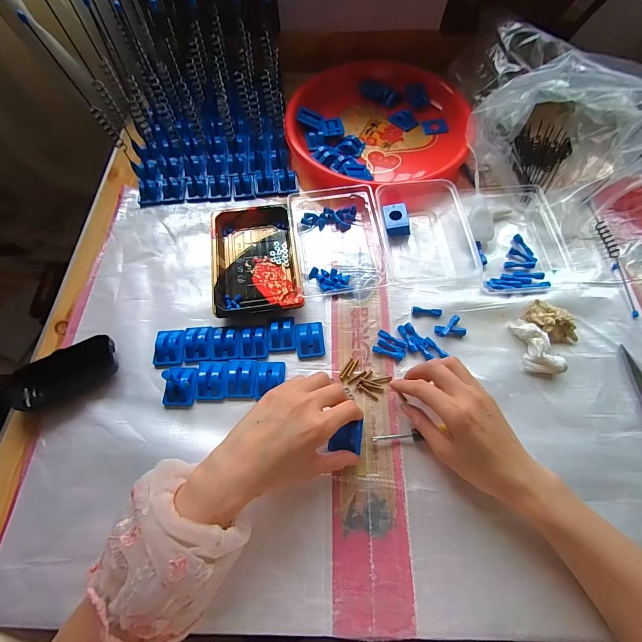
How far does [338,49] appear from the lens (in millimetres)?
627

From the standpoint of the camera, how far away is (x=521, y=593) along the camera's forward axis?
0.299 m

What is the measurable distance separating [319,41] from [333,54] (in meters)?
0.033

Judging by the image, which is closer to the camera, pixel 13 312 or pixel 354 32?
pixel 354 32

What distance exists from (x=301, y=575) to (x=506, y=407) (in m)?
0.279

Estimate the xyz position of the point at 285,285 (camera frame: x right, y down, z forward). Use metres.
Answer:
(-0.048, -0.047, 0.433)

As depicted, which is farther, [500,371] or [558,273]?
[558,273]

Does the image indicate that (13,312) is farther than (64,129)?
Yes

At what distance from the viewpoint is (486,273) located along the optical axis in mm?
446

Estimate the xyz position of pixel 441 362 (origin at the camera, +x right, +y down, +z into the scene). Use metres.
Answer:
(0.124, 0.043, 0.332)

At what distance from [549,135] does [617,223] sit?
0.190 metres

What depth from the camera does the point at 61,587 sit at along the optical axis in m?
0.310

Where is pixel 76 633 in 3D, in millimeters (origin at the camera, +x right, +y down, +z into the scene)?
(-185, 237, 245)

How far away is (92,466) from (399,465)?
0.326 m

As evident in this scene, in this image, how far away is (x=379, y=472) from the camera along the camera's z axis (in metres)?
0.342

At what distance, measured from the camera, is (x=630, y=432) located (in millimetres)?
355

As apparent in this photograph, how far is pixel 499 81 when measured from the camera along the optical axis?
484 millimetres

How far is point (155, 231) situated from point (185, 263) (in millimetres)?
78

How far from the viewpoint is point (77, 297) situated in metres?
0.432

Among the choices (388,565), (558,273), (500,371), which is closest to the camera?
(388,565)

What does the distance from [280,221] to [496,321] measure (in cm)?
32.3

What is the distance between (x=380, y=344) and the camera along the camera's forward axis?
393 millimetres

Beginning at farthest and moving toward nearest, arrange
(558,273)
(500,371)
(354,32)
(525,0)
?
(354,32)
(525,0)
(558,273)
(500,371)
